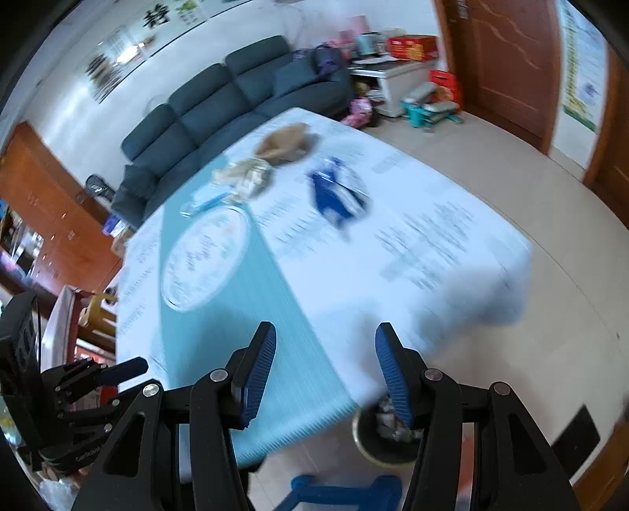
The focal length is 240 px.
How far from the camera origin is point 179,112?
168.6cm

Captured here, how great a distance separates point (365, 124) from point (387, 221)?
1850 millimetres

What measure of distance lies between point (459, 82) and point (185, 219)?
2.21 meters

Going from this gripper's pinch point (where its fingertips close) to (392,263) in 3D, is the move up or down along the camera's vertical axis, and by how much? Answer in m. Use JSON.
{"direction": "up", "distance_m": 0.041}

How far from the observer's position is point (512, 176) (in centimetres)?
106.9

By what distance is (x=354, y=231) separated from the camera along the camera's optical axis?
322mm

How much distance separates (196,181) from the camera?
60.7 cm

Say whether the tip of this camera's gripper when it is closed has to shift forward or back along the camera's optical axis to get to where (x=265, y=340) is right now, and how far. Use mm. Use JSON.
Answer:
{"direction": "back", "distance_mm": 25}

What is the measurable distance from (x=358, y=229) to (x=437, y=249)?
110 millimetres

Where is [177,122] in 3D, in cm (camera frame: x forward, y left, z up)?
(174.1, 144.6, 143.4)

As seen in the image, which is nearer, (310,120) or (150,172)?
(310,120)

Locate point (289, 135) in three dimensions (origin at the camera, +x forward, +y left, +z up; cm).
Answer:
(46.5, 7.4, 28.6)

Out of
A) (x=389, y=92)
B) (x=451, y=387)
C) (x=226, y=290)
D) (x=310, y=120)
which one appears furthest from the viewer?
(x=389, y=92)

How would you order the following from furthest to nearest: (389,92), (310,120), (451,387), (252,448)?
1. (389,92)
2. (310,120)
3. (252,448)
4. (451,387)

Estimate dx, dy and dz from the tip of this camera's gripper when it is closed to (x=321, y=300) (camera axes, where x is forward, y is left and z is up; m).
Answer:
(0.157, 0.004, -0.003)

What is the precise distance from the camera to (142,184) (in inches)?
64.29

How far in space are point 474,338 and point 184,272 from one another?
38.88 inches

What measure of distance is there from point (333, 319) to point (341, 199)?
167mm

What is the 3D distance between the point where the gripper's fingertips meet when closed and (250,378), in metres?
0.06

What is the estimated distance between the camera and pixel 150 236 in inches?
22.30

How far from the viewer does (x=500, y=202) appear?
1.03 meters

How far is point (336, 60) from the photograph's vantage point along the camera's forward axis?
4.785ft

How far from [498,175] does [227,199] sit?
148.4 cm

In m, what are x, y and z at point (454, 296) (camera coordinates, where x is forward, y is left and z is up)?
(0.232, -0.141, -0.032)

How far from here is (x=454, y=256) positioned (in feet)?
0.83

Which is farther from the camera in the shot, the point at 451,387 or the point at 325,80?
the point at 325,80

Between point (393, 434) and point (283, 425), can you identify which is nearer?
point (283, 425)
